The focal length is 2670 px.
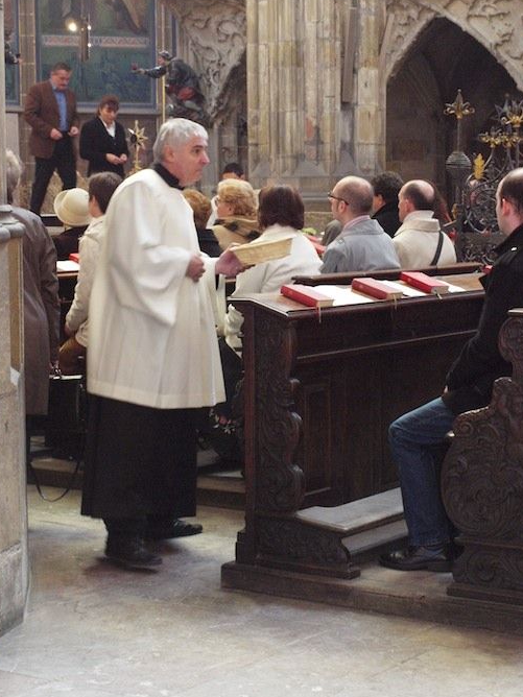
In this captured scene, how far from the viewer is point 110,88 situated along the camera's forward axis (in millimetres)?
41376

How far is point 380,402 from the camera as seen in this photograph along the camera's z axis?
38.2 ft

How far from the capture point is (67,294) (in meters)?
15.3

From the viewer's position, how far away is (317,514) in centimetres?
1060

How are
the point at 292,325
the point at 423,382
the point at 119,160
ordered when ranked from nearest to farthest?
the point at 292,325 < the point at 423,382 < the point at 119,160

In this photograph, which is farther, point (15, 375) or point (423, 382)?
point (423, 382)

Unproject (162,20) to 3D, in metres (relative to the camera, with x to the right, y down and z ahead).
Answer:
(-1.55, -5.12, 41.58)

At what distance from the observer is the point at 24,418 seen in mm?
10138

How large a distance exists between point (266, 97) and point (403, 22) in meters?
13.5

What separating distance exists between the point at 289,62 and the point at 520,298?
12.8m

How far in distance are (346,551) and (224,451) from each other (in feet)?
11.8

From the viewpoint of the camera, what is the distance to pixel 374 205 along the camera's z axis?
50.0 feet

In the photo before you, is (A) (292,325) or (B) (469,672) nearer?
(B) (469,672)

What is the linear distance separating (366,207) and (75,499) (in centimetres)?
209

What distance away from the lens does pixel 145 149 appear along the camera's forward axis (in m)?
42.9

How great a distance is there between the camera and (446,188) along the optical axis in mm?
39636

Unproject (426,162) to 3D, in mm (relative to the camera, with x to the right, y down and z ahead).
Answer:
(2471, -2792, 39930)

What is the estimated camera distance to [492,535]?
9.45 m

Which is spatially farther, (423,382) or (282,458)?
(423,382)

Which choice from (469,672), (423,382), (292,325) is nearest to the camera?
(469,672)

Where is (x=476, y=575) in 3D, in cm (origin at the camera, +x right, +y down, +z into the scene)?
(77, 81, 951)

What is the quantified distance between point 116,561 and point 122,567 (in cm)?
6

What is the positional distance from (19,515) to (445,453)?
178cm
